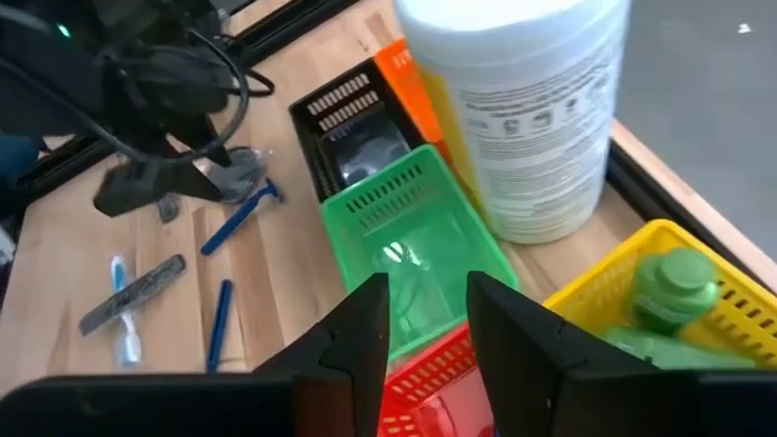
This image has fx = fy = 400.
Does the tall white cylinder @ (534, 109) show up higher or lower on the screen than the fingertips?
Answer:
higher
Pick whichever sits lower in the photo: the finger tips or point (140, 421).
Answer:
point (140, 421)
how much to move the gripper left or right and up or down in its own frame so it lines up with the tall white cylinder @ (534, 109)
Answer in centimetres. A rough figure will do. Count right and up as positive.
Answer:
6, 4
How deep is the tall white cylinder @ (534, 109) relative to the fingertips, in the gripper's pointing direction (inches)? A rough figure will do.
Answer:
4
